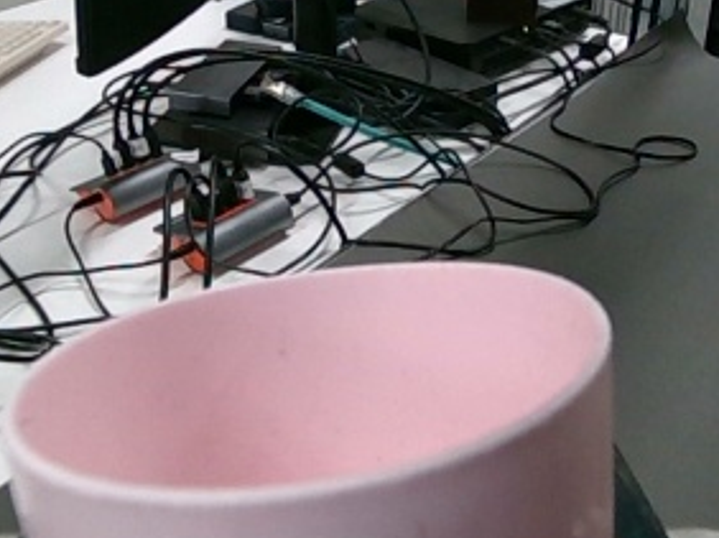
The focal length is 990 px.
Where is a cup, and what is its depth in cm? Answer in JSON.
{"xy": [312, 498], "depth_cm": 9.6}
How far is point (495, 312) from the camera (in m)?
0.144
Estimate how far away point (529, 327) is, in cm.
13.7
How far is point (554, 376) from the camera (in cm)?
12.8
